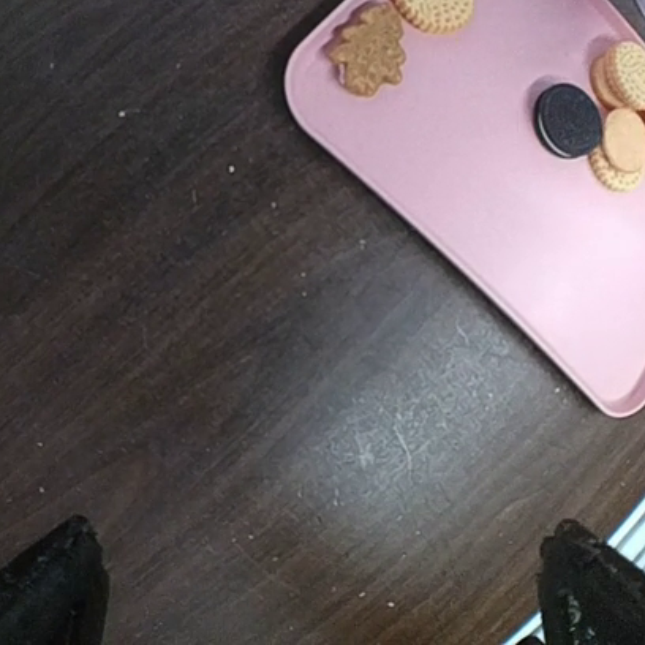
The along-axis distance from the fingertips to the tray at <585, 266> works out to 215 millimetres.
On the wrist cam picture, the black cookie at <568, 122> is away from where the fingers aim, vertically, by 57 millimetres up.
Compared with the fingertips, the tray at <585, 266> sits off to the side by 162 millimetres right.
The axial distance from the jaws to the black cookie at <568, 122> is 234 millimetres.
